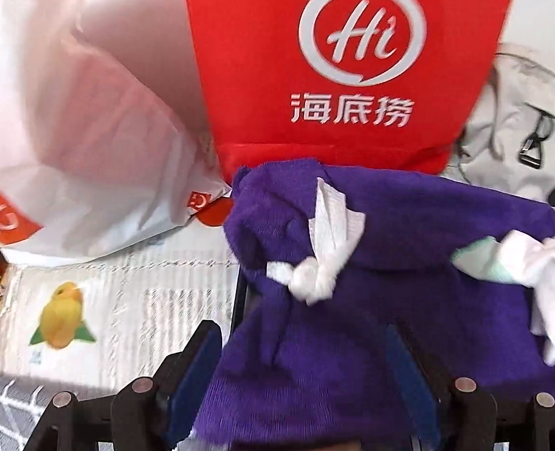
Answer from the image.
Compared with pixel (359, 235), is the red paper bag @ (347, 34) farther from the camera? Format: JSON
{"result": false}
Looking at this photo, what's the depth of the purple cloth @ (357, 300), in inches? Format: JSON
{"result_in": 8.4}
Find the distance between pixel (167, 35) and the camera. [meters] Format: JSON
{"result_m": 0.236}
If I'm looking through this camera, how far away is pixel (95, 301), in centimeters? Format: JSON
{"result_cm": 22.3}
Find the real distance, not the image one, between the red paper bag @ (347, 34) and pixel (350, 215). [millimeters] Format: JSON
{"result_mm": 139}
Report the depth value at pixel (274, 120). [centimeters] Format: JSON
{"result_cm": 22.8}
